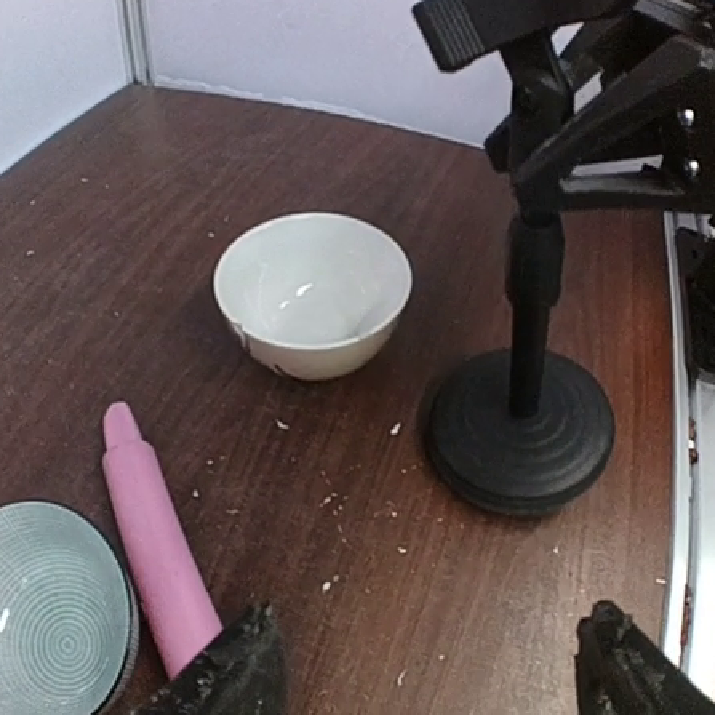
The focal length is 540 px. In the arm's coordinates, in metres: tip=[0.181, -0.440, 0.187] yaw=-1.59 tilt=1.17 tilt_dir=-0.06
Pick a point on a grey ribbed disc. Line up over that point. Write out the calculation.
Grey ribbed disc: pixel (29, 608)
Spot straight below the gripper: (392, 706)
Error right in the picture: about -0.183 m
Error up in the picture: about 0.013 m
Picture right, in the arm's axes = (cos(yaw), sin(yaw)) = (cos(-1.59), sin(-1.59)) = (-0.019, -1.000)
Picture up, in the arm's axes = (-sin(yaw), cos(yaw)) = (1.000, -0.019)
Move = error right * picture right + error up * picture up = -0.183 * (-0.019, -1.000) + 0.013 * (1.000, -0.019) = (0.016, 0.183) m
Target = tip + move = (0.181, -0.440) + (0.016, 0.183) = (0.197, -0.257) m
Length of the move = sqrt(0.016^2 + 0.183^2) = 0.184 m
Lined up before moving (within 0.02 m)? 0.184 >= 0.02, so no
